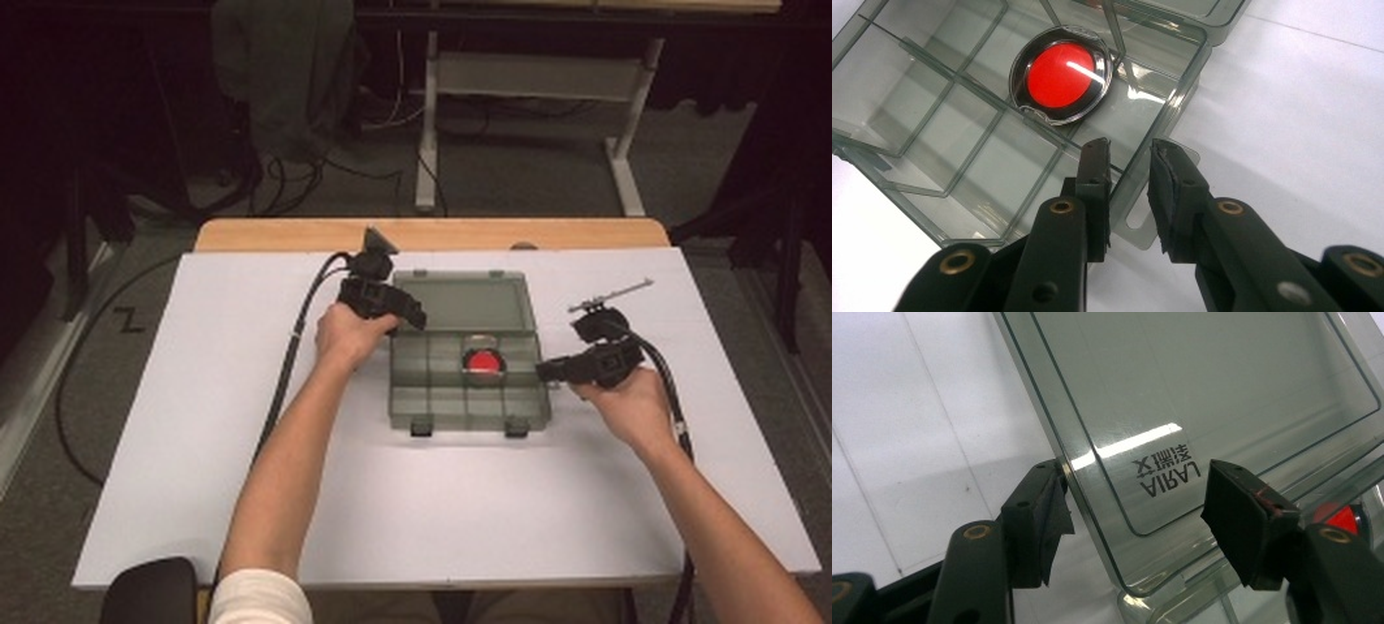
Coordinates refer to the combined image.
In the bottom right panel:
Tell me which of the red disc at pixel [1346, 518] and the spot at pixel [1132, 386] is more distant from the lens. the red disc at pixel [1346, 518]
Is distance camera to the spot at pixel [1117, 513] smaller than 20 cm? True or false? true
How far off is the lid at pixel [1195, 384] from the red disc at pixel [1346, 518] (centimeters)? 11.3 cm
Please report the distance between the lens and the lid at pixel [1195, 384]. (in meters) 0.140 m
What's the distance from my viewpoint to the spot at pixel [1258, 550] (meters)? 0.070 m
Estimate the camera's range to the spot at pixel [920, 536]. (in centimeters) 9.1 cm
